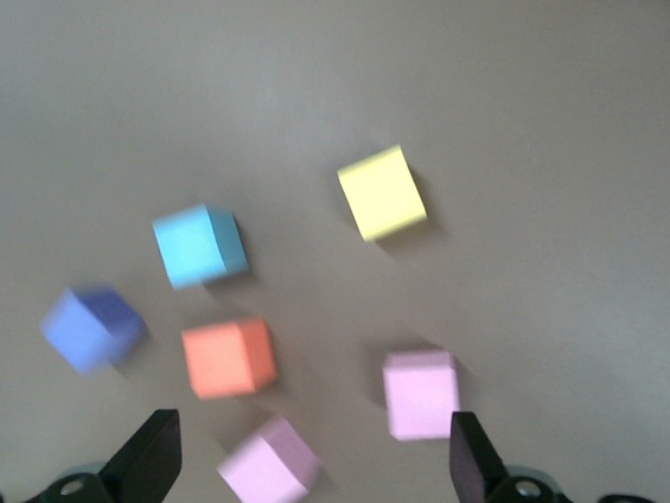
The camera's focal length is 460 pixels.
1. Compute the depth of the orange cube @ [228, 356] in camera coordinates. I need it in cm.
44.3 cm
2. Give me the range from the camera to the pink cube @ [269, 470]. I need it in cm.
43.7 cm
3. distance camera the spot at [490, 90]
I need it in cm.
44.2 cm
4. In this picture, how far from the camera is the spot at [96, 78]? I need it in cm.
53.5 cm
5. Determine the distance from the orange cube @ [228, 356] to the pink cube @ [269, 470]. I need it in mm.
117 mm
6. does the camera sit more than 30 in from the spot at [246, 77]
No
